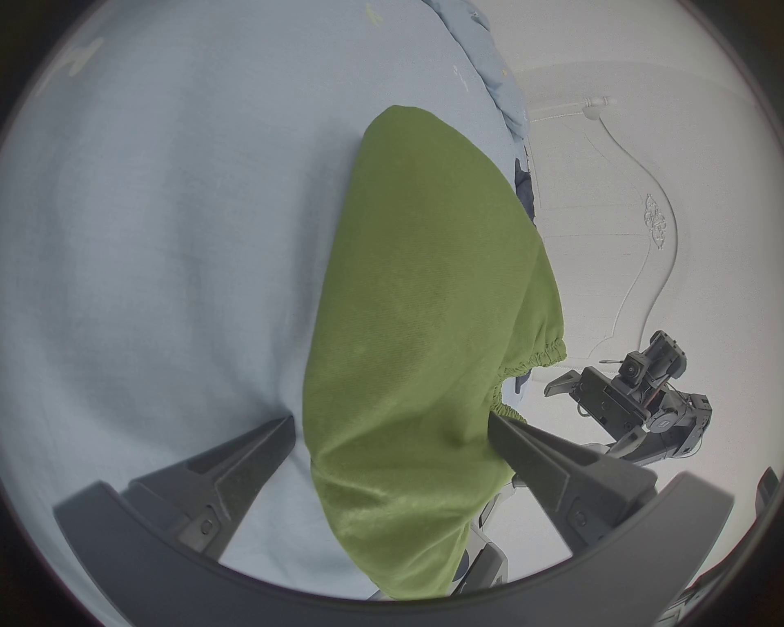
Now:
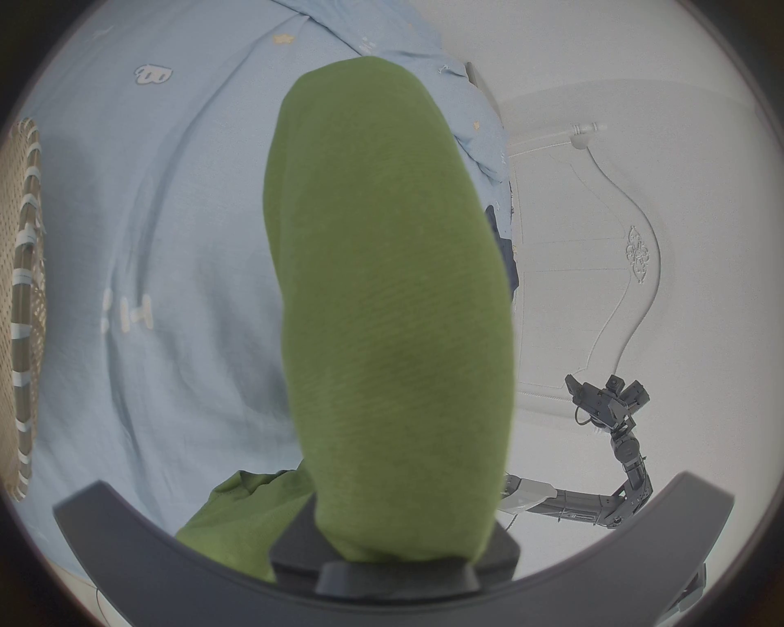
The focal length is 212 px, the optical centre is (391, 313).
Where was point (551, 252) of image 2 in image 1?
[572, 216]
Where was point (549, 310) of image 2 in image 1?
[572, 275]
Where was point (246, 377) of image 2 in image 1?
[226, 209]
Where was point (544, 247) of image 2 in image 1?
[563, 212]
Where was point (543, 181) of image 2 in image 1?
[558, 148]
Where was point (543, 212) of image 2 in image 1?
[560, 177]
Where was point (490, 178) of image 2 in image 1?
[513, 133]
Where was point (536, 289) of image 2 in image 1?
[558, 254]
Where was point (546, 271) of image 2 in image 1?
[567, 236]
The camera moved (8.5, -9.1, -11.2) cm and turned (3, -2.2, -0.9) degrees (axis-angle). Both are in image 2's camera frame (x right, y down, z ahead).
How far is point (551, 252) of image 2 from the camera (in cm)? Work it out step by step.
In image 1: (572, 216)
Lens distortion: too large to triangulate
Depth ≈ 77.6 cm
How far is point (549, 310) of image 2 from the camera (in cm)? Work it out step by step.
In image 1: (572, 275)
Lens distortion: too large to triangulate
Depth ≈ 77.8 cm
